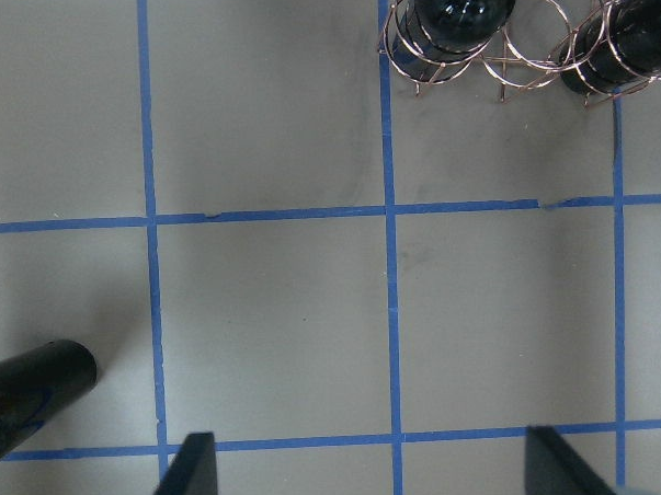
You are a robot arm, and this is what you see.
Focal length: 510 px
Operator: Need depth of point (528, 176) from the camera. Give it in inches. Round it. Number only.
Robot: 20
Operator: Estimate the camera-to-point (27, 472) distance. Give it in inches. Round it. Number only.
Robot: 21
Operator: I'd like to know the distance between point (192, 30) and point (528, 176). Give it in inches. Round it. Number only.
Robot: 15
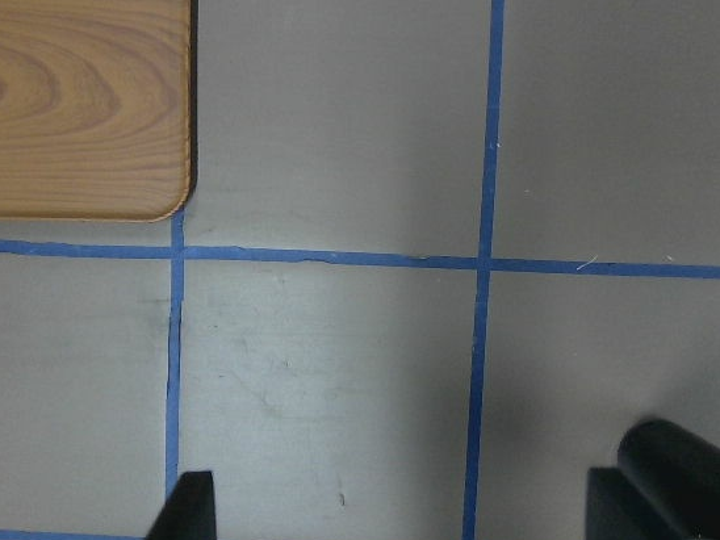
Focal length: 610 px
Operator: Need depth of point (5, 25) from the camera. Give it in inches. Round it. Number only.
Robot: 18
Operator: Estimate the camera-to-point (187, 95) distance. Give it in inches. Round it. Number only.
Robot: 18
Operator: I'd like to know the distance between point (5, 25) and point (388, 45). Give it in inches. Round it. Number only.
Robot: 12
